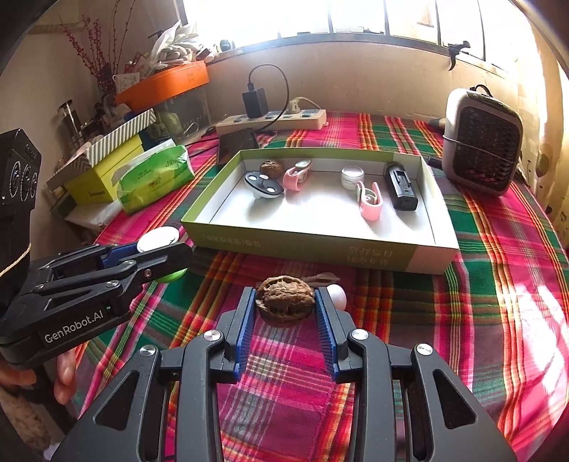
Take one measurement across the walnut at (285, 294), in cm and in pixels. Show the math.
Physical span ≈ 2.7 cm
Endpoints: (285, 275), (285, 326)
Span in the image = 326 - 275 = 51 px
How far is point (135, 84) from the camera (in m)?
0.357
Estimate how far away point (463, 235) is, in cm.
17.0
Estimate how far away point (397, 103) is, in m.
0.422
